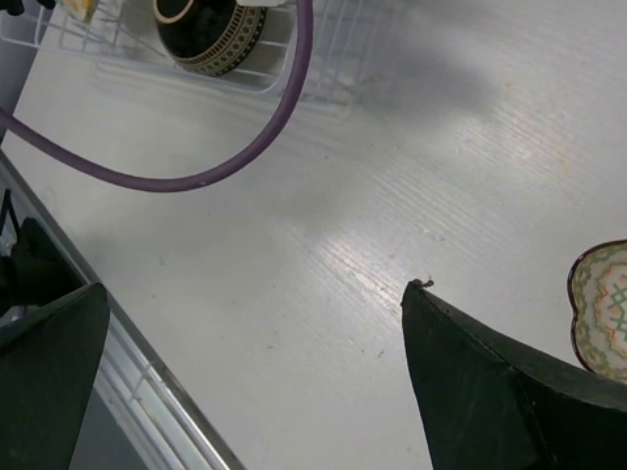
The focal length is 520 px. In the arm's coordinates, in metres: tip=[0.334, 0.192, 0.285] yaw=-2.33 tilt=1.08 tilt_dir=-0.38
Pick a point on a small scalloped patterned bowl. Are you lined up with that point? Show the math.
Small scalloped patterned bowl: pixel (625, 280)
Where the gripper would land if it went straight down: (487, 285)
Gap right in the picture ~ 0.083 m
Gap up in the picture ~ 0.004 m
Picture right, in the arm's axes = (cos(yaw), sin(yaw)) = (cos(-2.33), sin(-2.33)) = (-0.688, -0.725)
Picture up, in the arm's axes = (-sin(yaw), cos(yaw)) = (0.725, -0.688)
Move = gap right * picture right + gap up * picture up = 0.083 * (-0.688, -0.725) + 0.004 * (0.725, -0.688) = (-0.054, -0.063) m
New position = tip + move = (0.334, 0.192) + (-0.054, -0.063) = (0.280, 0.129) m
Distance to move = sqrt((-0.054)**2 + (-0.063)**2) = 0.083 m
Lined up (within 0.02 m)? 0.083 >= 0.02, so no
